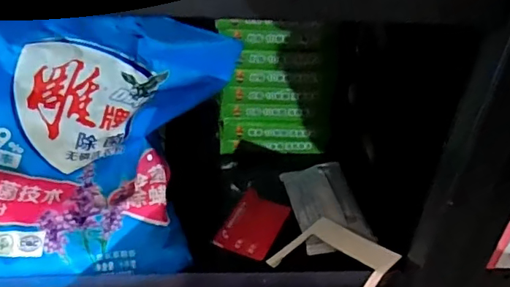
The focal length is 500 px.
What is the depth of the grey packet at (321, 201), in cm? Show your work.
Edge pixels: (305, 168), (336, 251)
Real span ≈ 9.3 cm
Apparent span = √((336 - 305)² + (251 - 168)²) = 89 px
Distance from the camera = focal length · real span / apparent span = 500 · 9.3 / 89 = 52.2 cm
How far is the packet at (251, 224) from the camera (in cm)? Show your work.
Edge pixels: (254, 189), (220, 248)
Real span ≈ 7.0 cm
Apparent span = √((254 - 220)² + (248 - 189)²) = 68 px
Distance from the camera = focal length · real span / apparent span = 500 · 7.0 / 68 = 51.5 cm
